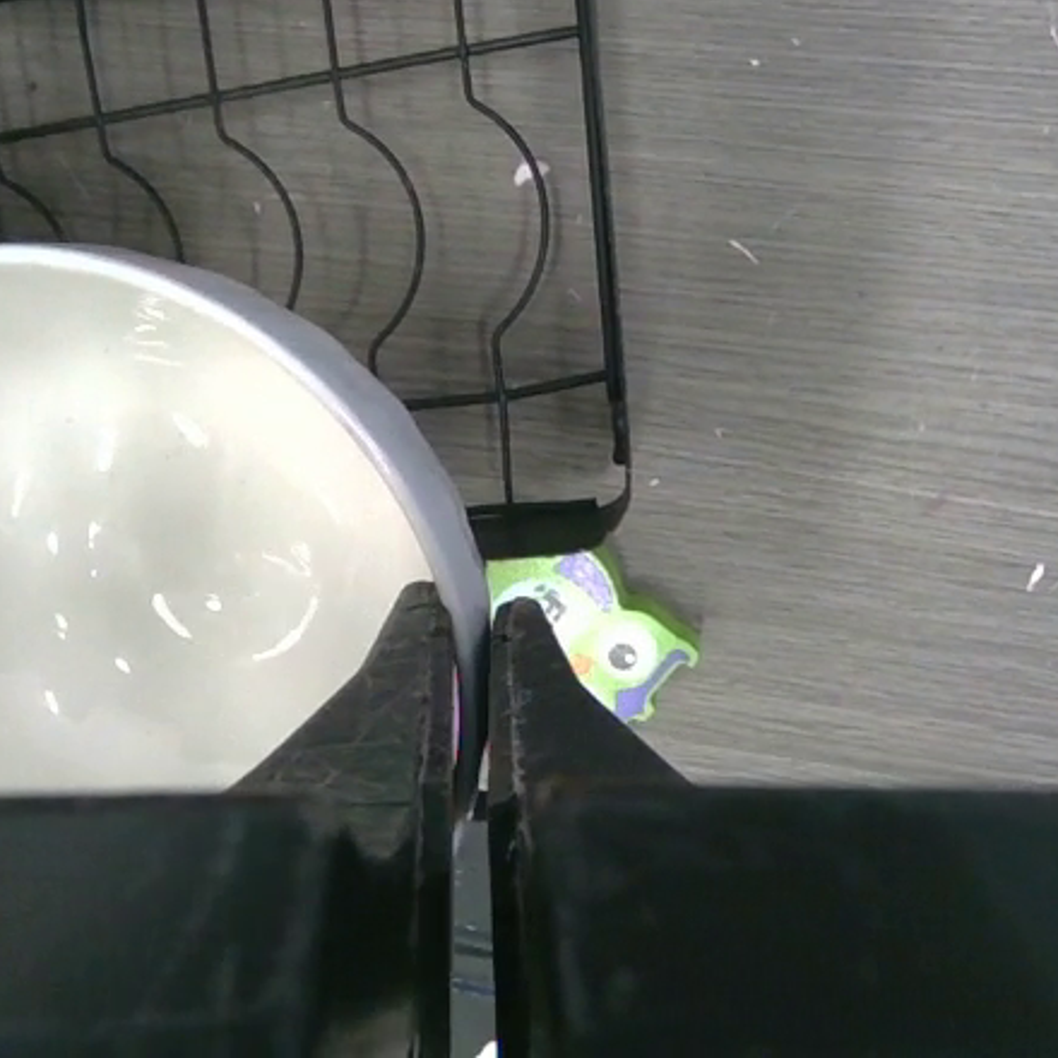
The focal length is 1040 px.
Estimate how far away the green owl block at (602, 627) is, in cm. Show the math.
True size ≈ 5.4 cm
Edge pixels: (525, 561), (665, 682)
Size in the image = √((665 − 525)² + (682 − 561)²) = 185 px
Distance = focal length × true size / size in the image = 1040 × 5.4 / 185 = 30.4 cm
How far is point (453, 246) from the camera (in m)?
0.30
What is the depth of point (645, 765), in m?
0.09
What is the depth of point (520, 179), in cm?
29.8
